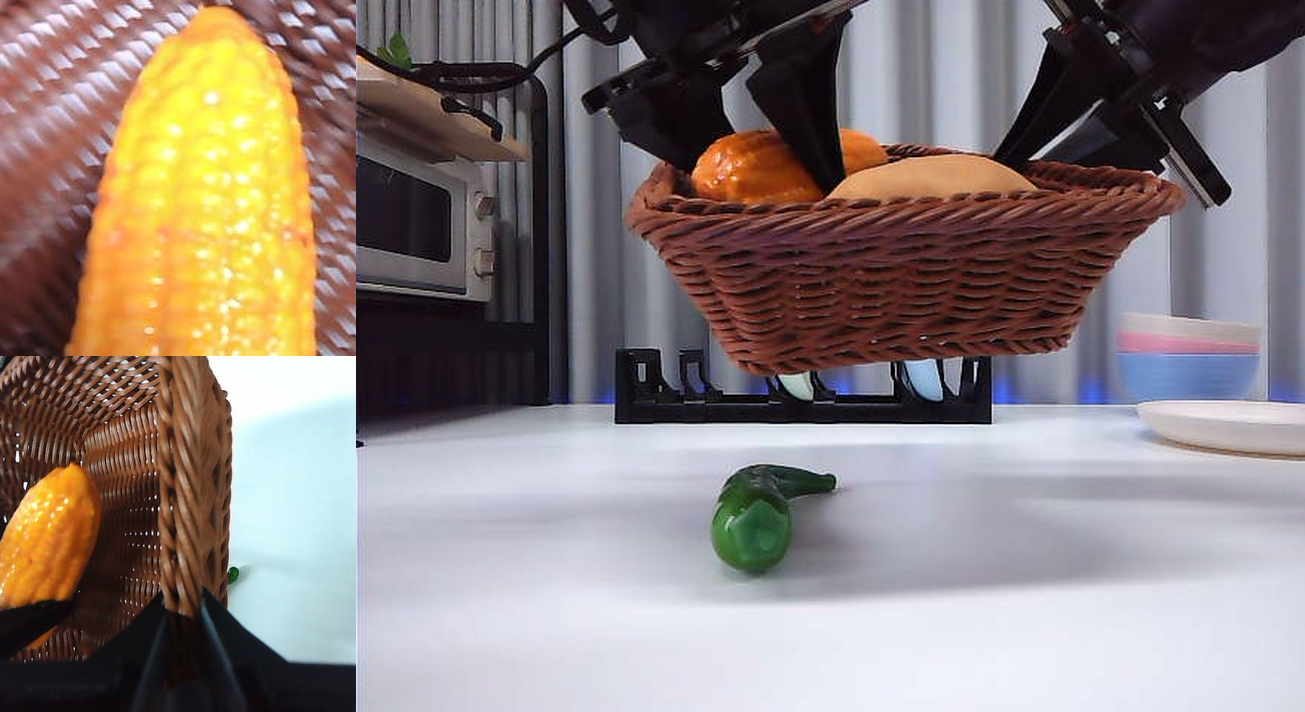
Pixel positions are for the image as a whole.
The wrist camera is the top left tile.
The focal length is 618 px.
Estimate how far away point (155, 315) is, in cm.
9.8
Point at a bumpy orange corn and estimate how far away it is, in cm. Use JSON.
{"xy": [197, 306], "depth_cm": 9.7}
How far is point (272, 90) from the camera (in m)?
0.114
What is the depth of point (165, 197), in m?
0.102
